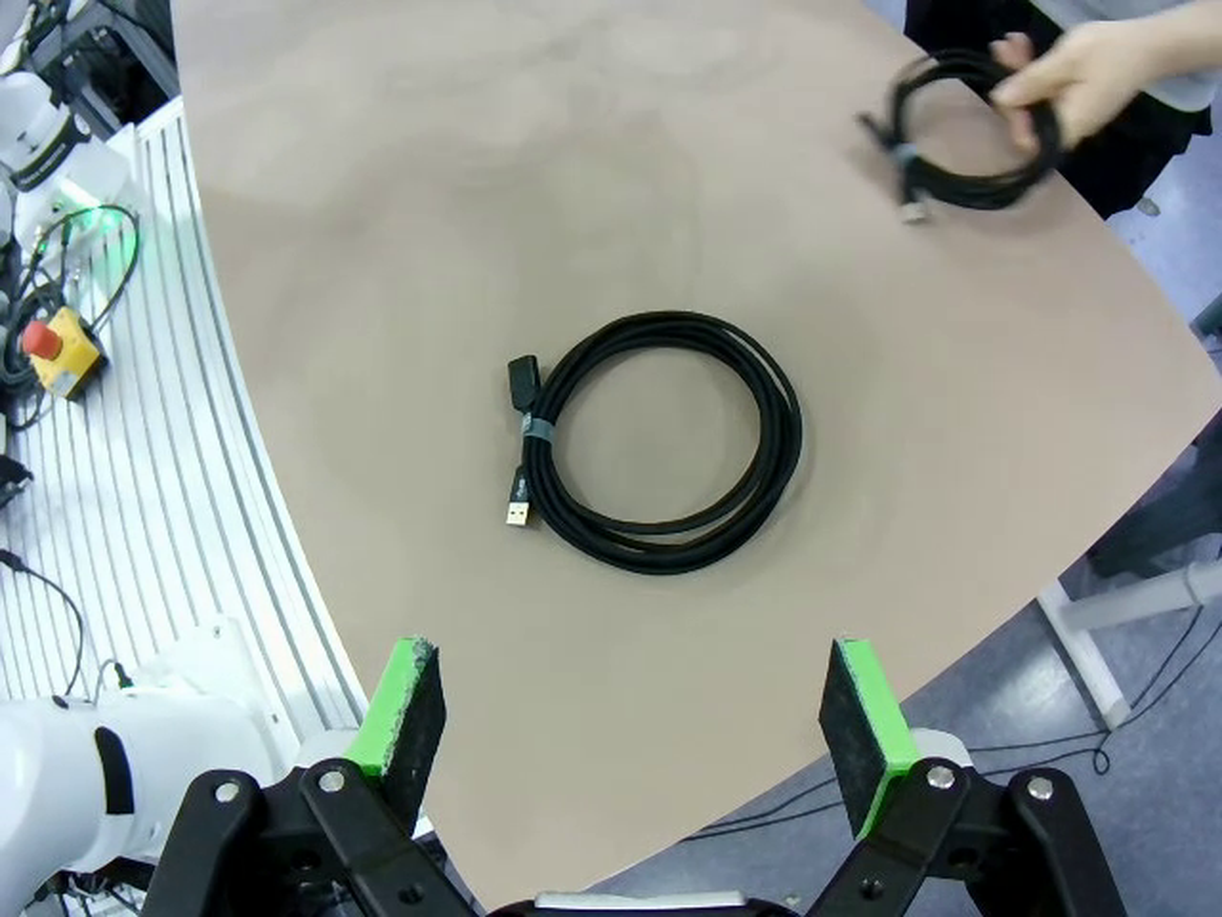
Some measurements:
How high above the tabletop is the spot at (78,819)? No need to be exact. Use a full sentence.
Relative to the tabletop, the height of the spot at (78,819) is 7 centimetres.
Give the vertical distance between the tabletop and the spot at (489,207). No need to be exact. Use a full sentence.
Relative to the tabletop, the height of the spot at (489,207) is 0 centimetres.
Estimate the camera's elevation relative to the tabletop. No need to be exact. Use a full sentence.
The camera is 37 centimetres above the tabletop.
